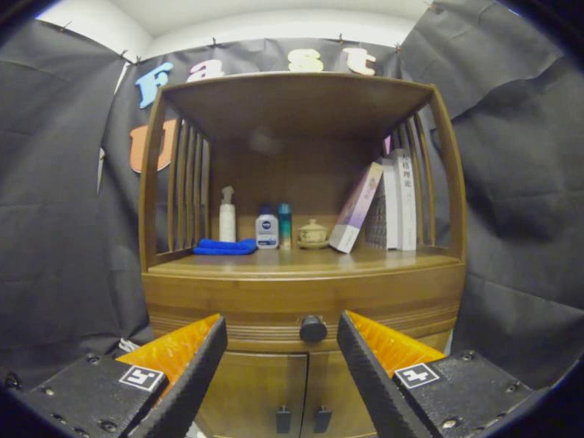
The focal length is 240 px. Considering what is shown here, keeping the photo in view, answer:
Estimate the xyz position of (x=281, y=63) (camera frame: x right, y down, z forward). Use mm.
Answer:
(-45, -966, 1024)

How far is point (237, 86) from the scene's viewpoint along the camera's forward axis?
0.376 m

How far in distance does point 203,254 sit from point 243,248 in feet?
0.309

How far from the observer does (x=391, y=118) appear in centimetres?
51.4

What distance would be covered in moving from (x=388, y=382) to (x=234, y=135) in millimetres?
713

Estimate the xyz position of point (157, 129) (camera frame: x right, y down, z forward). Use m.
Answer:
(-0.241, -0.187, 0.352)

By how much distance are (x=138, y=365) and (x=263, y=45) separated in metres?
1.582

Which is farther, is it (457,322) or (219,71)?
(219,71)

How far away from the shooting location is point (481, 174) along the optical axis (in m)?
0.698

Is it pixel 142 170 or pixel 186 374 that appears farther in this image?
pixel 142 170

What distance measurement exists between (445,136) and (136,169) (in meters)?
1.205

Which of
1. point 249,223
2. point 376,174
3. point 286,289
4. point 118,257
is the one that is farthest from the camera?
point 118,257

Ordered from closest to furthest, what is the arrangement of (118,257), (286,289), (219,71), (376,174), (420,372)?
(420,372) → (286,289) → (376,174) → (118,257) → (219,71)

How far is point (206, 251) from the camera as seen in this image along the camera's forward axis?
0.524 metres

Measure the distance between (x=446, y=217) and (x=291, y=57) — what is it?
1.263 metres

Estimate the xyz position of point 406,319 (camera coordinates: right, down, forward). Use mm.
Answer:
(186, 184, 317)

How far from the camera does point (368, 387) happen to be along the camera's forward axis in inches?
2.89

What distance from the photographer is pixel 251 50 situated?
1.020 m

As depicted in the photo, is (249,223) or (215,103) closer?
(215,103)

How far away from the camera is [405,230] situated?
50.1cm

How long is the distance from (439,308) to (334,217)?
0.436 metres

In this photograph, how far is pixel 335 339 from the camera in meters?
0.313

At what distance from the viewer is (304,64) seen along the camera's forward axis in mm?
1027
